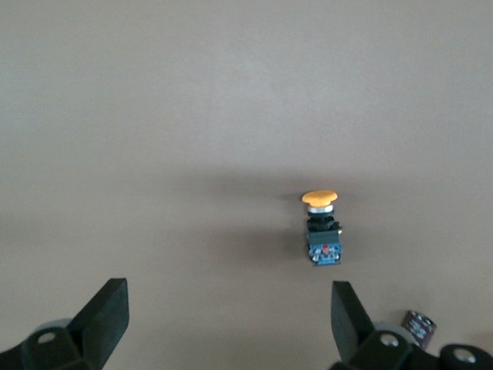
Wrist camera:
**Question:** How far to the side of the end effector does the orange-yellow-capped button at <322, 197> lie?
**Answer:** 9 cm right

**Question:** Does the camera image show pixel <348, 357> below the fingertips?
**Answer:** yes

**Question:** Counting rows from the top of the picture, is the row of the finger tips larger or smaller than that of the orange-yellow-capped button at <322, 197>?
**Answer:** larger

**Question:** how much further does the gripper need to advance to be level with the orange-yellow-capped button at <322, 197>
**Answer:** 23 cm

